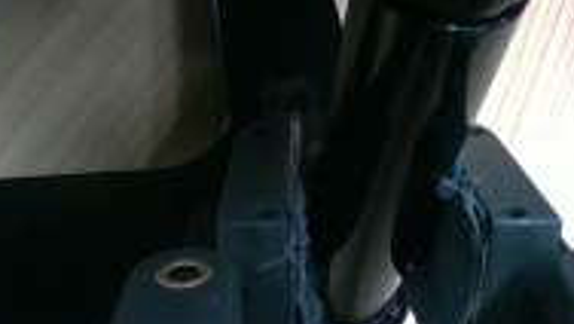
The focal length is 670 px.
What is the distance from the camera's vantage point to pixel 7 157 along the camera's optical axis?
5.47 inches

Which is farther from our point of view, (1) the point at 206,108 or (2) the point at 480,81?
(1) the point at 206,108

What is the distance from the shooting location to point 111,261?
105mm

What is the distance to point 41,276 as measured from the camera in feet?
0.337

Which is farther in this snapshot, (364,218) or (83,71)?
(83,71)

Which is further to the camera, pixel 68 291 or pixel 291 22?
pixel 291 22

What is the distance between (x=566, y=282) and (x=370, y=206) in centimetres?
2.5

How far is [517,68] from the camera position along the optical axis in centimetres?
16.5

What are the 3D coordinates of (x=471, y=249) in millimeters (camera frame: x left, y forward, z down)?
(-23, 80, 11)

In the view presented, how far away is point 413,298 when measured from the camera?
99mm

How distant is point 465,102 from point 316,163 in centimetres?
2.5

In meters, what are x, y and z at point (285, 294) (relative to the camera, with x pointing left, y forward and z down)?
(0.000, 0.080, 0.016)

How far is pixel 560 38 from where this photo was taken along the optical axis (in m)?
0.173

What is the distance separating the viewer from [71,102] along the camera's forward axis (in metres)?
0.148

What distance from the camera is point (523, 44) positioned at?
0.559 feet

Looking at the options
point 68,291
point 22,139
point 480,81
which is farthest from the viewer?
point 22,139

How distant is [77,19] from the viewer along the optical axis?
163 mm

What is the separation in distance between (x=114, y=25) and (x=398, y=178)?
0.342 ft

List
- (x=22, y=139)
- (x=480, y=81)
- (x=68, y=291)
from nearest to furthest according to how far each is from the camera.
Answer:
1. (x=480, y=81)
2. (x=68, y=291)
3. (x=22, y=139)

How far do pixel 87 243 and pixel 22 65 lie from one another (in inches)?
2.53

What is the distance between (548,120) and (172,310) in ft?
0.384

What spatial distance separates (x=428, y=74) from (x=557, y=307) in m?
0.030

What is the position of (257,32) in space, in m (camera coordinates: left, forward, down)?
(0.006, 0.146, -0.028)
